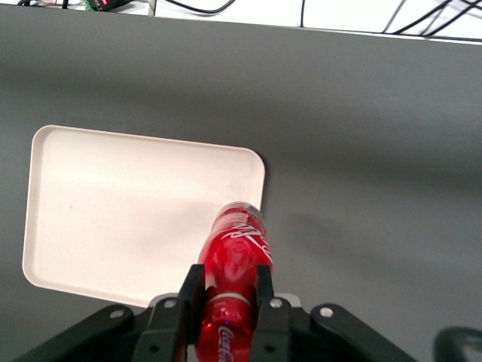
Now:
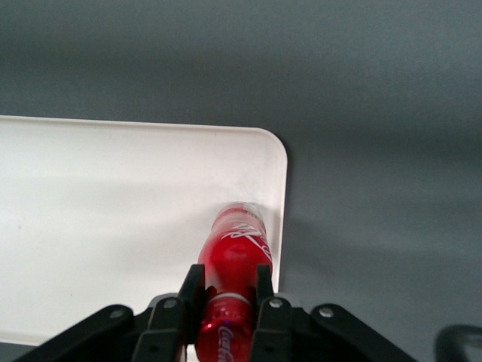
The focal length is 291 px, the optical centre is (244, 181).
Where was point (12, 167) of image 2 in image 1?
[69, 164]
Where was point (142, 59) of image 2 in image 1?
[167, 94]
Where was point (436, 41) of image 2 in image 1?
[375, 94]
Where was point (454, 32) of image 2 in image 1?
[388, 89]
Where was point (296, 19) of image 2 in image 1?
[277, 72]
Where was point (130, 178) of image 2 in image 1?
[152, 178]
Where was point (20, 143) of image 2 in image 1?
[76, 148]
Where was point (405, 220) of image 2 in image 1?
[348, 221]
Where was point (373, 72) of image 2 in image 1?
[330, 113]
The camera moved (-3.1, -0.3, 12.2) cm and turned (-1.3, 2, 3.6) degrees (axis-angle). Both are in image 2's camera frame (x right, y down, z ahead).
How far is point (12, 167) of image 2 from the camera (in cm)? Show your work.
In image 1: (69, 164)
Lens distortion: small
Without the rotation = (69, 164) rotated by (1.3, -2, -3.6) degrees = (54, 169)
Disparity in x = 54 - 12 = 42 px
Pixels from centre = 54 - 244 = -190 px
Depth = (focal length * move right - pixels from centre * move ahead) / disparity = (291 * (-3.1) - (-190) * 12.2) / 42 = (-902.1 - (-2318)) / 42 = 1415.9 / 42 = 33.7 cm
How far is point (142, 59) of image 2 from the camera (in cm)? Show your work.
In image 1: (167, 94)
Lens distortion: small
Without the rotation = (167, 94) rotated by (1.3, -2, -3.6) degrees = (150, 91)
Disparity in y = 91 - 59 = 32 px
Pixels from centre = 91 - 181 = -90 px
Depth = (focal length * move down - pixels from centre * move ahead) / disparity = (291 * (-0.3) - (-90) * 12.2) / 32 = (-87.3 - (-1098)) / 32 = 1010.7 / 32 = 31.6 cm
